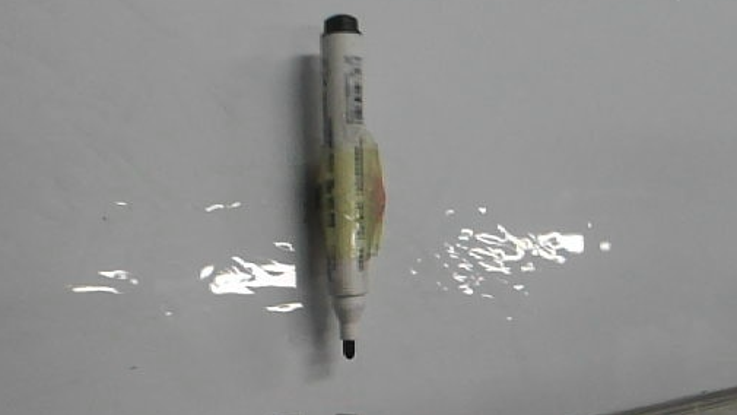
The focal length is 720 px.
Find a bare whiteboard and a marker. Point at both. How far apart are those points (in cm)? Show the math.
Bare whiteboard: pixel (91, 316), depth ~ 26.1 cm
Marker: pixel (350, 176), depth ~ 27.1 cm
Offset across the image ~ 10.8 cm
Depth offset = 27.1 - 26.1 = 1.0 cm
Total distance = sqrt(offset across the image**2 + depth offset**2) = sqrt(10.8**2 + 1.0**2) = 10.8 cm
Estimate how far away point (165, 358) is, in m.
0.271
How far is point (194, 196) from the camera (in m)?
0.271
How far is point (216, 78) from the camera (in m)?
0.272
